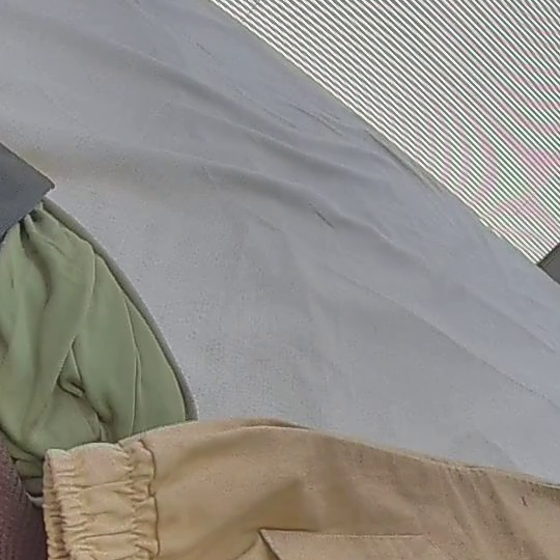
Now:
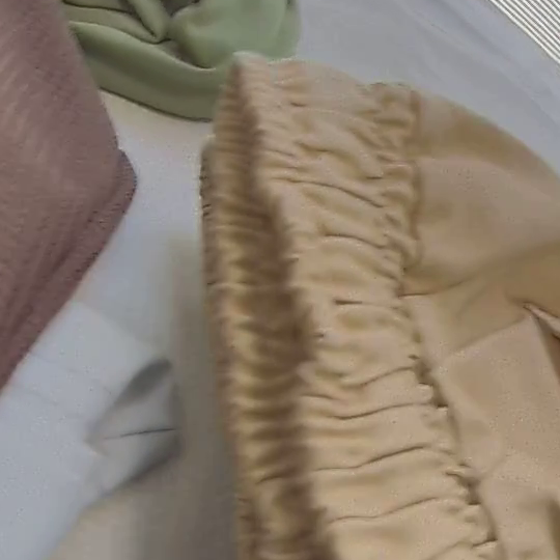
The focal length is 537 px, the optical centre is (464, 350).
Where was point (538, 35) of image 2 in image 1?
[489, 168]
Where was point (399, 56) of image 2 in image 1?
[309, 344]
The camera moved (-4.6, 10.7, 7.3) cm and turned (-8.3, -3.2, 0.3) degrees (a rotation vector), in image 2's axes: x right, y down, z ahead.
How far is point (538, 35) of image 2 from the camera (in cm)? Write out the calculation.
In image 1: (489, 168)
Lens distortion: too large to triangulate
Estimated depth ≈ 119.5 cm
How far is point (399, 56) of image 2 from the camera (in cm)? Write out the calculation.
In image 1: (309, 344)
Lens distortion: too large to triangulate
Estimated depth ≈ 26.9 cm
